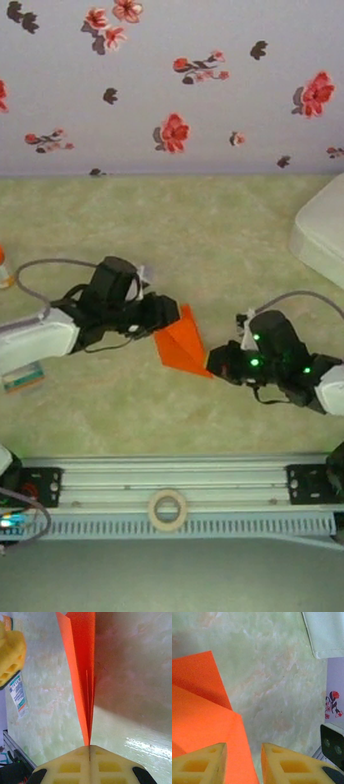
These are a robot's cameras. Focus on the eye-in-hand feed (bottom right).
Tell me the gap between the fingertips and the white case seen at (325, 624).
around 36.7 cm
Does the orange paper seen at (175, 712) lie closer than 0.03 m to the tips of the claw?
no
